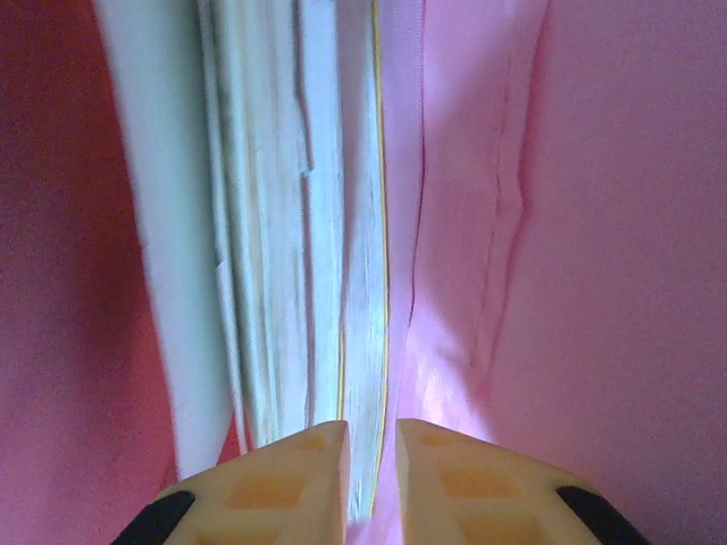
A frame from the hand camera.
How far does the camera sit from pixel column 503, row 488, in millimetres? Roughly is fine.
Answer:
about 67mm
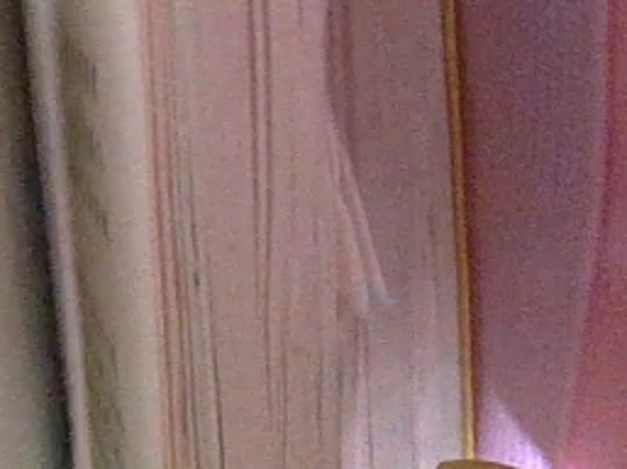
How far does the camera sit from pixel column 42, row 221, in millimetres? Roughly is fine.
Answer:
about 72mm
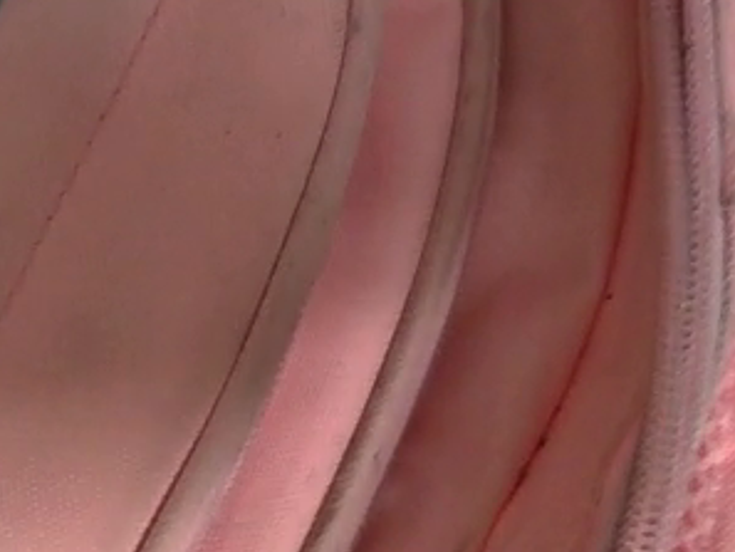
How far does the camera sit from pixel column 90, row 201, in millimetres? Roughly is fine.
Answer:
about 125mm
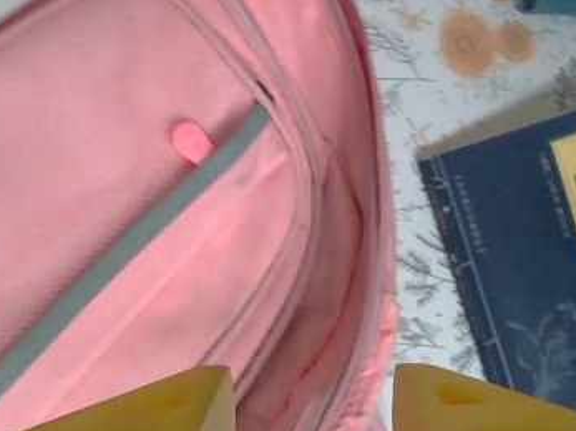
How far does the camera sit from pixel column 102, row 312, in millimetres? Roughly is fine.
Answer:
about 261mm
